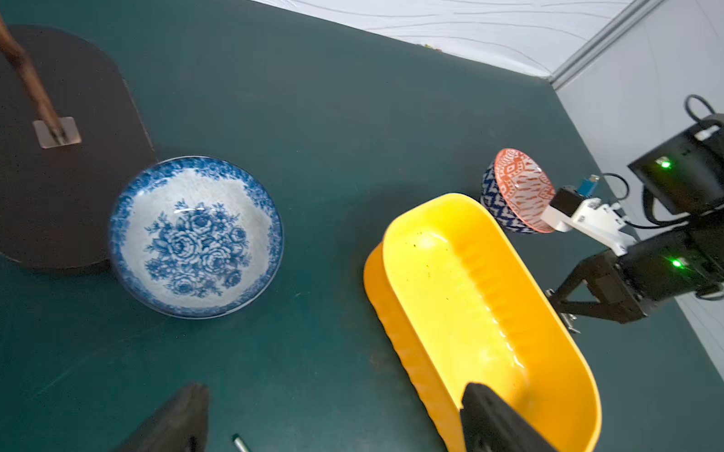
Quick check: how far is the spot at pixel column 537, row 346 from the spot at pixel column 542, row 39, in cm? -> 60.3 centimeters
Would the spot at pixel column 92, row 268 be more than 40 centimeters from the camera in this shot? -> no
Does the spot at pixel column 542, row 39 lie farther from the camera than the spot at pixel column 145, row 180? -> yes
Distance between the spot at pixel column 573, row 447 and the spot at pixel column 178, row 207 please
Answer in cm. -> 39.8 centimeters
